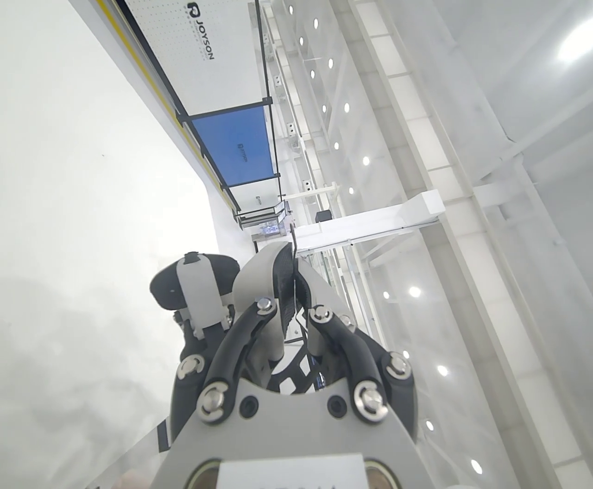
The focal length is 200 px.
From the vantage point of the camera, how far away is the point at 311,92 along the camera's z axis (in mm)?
5211

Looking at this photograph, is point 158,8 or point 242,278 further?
point 158,8

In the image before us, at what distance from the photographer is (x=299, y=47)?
5049 millimetres

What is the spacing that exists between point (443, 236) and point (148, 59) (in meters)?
3.85

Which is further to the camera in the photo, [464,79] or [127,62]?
[464,79]

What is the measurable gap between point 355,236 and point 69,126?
3.19 meters

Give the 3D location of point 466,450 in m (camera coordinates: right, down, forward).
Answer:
(2.613, 2.977, 3.068)

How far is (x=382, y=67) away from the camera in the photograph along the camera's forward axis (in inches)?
135.50

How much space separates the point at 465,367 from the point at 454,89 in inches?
157.81

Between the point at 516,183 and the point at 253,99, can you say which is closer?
the point at 253,99

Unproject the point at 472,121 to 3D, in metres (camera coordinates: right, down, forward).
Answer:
(2.501, -1.805, 2.857)

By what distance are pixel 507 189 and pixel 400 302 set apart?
233.0 cm

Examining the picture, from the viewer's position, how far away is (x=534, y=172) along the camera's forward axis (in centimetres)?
236.6

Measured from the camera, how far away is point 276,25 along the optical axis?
4.85m

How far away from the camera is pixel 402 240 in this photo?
377.9 centimetres

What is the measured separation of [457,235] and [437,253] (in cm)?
47.0

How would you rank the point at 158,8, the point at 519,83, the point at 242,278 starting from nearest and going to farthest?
the point at 242,278 → the point at 158,8 → the point at 519,83

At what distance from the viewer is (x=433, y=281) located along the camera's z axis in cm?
327.2

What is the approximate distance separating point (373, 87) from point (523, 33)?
6.654 feet

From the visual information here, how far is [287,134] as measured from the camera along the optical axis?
5028mm

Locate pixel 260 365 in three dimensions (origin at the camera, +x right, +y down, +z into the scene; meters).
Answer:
(-0.013, 0.046, 0.083)

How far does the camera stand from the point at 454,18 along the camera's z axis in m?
2.80

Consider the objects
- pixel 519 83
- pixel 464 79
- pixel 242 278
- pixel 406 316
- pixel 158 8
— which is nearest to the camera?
pixel 242 278
